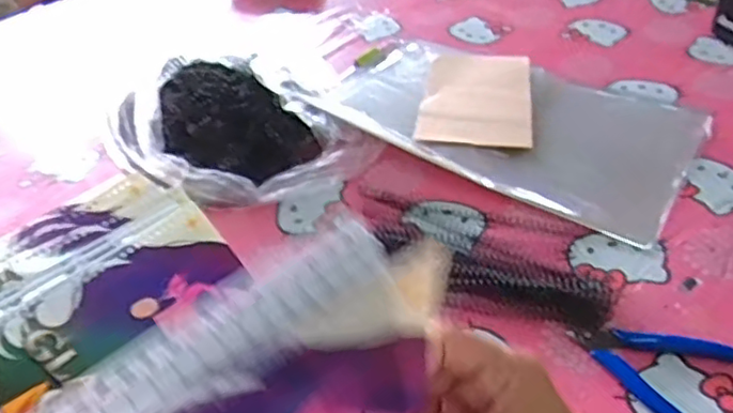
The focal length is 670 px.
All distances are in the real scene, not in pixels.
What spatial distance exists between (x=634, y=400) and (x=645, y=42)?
556 millimetres

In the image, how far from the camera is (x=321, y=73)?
86.9cm

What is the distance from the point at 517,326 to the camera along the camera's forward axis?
0.540m

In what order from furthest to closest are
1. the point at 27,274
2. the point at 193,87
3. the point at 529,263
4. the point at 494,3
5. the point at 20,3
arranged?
the point at 20,3, the point at 494,3, the point at 193,87, the point at 529,263, the point at 27,274

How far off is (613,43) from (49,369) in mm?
768

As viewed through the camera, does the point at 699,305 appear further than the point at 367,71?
No

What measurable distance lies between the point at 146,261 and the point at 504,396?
0.344 m

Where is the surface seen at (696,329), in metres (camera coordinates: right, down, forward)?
(0.253, 0.094, 0.518)

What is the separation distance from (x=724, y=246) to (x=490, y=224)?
200mm

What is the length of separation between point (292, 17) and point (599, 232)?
2.023ft

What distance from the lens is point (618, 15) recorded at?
3.231ft

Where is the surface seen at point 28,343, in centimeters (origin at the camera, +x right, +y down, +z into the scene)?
(-24.0, 9.7, 47.9)

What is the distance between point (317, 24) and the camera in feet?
3.340

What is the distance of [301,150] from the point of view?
0.742m

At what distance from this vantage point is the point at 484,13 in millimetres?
980

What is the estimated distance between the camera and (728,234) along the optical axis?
591 millimetres

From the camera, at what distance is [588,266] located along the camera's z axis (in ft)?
1.917

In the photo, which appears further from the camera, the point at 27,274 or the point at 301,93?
the point at 301,93

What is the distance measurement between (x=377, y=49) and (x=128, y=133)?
1.123 feet

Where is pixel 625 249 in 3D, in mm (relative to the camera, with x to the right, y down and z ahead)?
(227, 38, 592)

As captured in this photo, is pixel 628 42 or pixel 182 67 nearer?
pixel 182 67

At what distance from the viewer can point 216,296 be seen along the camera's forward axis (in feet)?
1.765

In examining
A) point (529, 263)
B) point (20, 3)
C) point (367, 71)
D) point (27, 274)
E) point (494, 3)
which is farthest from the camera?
point (20, 3)
